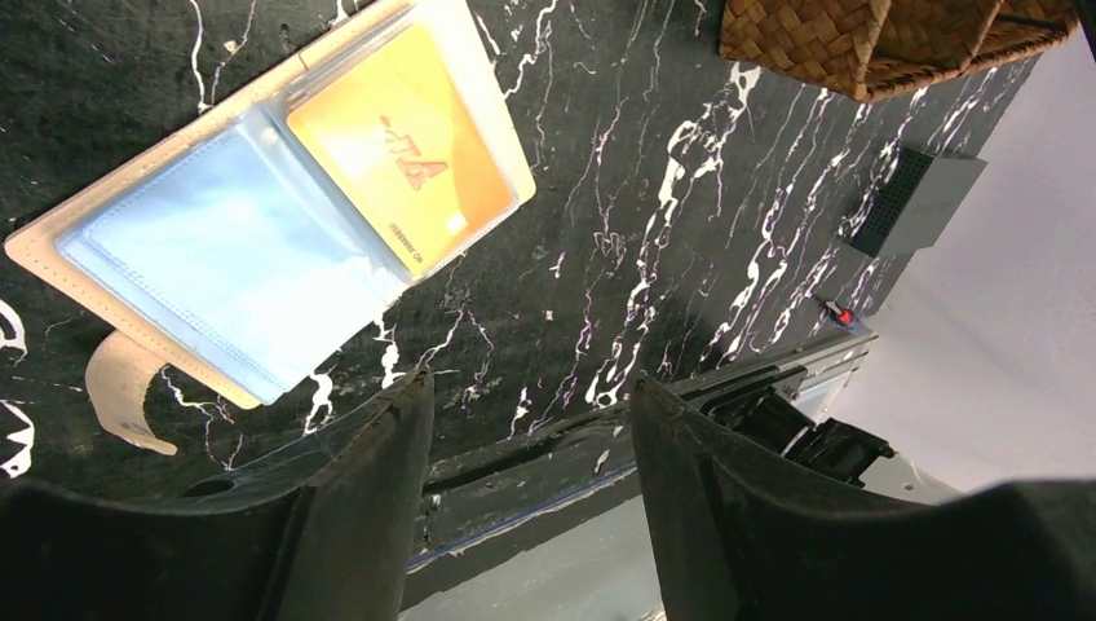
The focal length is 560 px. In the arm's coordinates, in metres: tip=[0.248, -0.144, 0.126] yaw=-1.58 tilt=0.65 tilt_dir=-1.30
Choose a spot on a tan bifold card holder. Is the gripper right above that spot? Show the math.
Tan bifold card holder: pixel (348, 171)
Going straight down, the gripper lands at: (374, 221)
Error right in the picture ≈ -0.006 m
Error up in the picture ≈ 0.023 m
Picture right, in the arm's axes = (cos(yaw), sin(yaw)) = (cos(-1.58), sin(-1.58)) = (-0.009, -1.000)
Picture up, in the arm's axes = (-sin(yaw), cos(yaw)) = (1.000, -0.009)
Move = error right · picture right + error up · picture up = -0.006 · (-0.009, -1.000) + 0.023 · (1.000, -0.009) = (0.023, 0.006) m
Goal = tip + move = (0.248, -0.144) + (0.023, 0.006) = (0.271, -0.138) m
Distance to move = √(0.023² + 0.006²) = 0.024 m
Lined up (within 0.02 m)? 0.024 ≥ 0.02, so no
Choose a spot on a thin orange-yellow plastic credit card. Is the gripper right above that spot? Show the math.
Thin orange-yellow plastic credit card: pixel (385, 130)
Going straight down, the gripper lands at: (374, 221)
Error right in the picture ≈ 0.010 m
Error up in the picture ≈ 0.034 m
Picture right, in the arm's axes = (cos(yaw), sin(yaw)) = (cos(-1.58), sin(-1.58)) = (-0.009, -1.000)
Picture up, in the arm's axes = (-sin(yaw), cos(yaw)) = (1.000, -0.009)
Move = error right · picture right + error up · picture up = 0.010 · (-0.009, -1.000) + 0.034 · (1.000, -0.009) = (0.034, -0.010) m
Goal = tip + move = (0.248, -0.144) + (0.034, -0.010) = (0.282, -0.154) m
Distance to move = √(0.034² + (-0.010)²) = 0.035 m
Lined up (within 0.02 m)? 0.035 ≥ 0.02, so no
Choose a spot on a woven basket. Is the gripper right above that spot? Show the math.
Woven basket: pixel (782, 29)
Going straight down, the gripper lands at: (374, 221)
Error right in the picture ≈ 0.194 m
Error up in the picture ≈ 0.047 m
Picture right, in the arm's axes = (cos(yaw), sin(yaw)) = (cos(-1.58), sin(-1.58)) = (-0.009, -1.000)
Picture up, in the arm's axes = (-sin(yaw), cos(yaw)) = (1.000, -0.009)
Move = error right · picture right + error up · picture up = 0.194 · (-0.009, -1.000) + 0.047 · (1.000, -0.009) = (0.045, -0.194) m
Goal = tip + move = (0.248, -0.144) + (0.045, -0.194) = (0.293, -0.338) m
Distance to move = √(0.045² + (-0.194)²) = 0.199 m
Lined up (within 0.02 m)? 0.199 ≥ 0.02, so no
